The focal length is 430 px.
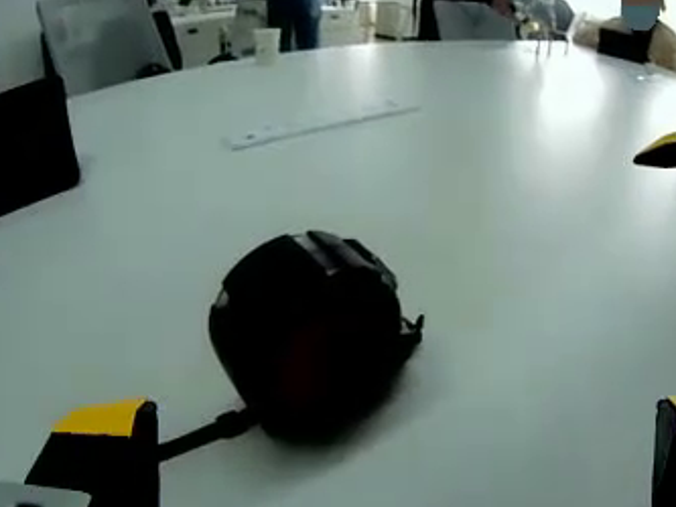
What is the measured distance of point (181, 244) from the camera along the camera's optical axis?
1.110 feet

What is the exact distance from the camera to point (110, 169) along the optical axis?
0.47 m

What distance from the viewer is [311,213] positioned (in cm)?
37.1

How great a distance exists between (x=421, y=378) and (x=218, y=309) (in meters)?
0.12

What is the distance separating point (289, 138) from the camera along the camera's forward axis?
52.5 centimetres

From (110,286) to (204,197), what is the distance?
0.14 meters

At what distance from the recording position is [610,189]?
1.301ft

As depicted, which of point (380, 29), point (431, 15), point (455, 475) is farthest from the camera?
point (380, 29)

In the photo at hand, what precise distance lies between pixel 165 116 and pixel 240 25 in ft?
8.18

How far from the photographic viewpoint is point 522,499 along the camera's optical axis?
0.518 feet

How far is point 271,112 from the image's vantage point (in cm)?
62.8

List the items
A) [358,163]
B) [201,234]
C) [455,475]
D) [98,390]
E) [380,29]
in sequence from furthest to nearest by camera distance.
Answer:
[380,29] → [358,163] → [201,234] → [98,390] → [455,475]

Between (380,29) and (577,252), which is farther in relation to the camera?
(380,29)

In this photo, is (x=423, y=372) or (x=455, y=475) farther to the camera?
(x=423, y=372)

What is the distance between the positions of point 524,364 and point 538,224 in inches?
6.59

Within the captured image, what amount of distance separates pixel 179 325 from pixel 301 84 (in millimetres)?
634

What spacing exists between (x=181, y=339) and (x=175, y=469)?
0.09m

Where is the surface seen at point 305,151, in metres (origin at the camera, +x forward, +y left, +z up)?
(0.492, 0.040, 0.119)

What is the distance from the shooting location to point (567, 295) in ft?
0.88

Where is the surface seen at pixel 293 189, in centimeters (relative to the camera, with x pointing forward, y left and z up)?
(41.1, 4.4, 6.1)

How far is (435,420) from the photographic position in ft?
0.66

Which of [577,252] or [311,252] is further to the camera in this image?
[577,252]

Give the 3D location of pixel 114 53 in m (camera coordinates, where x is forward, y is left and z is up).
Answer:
(1.001, 0.663, 0.531)
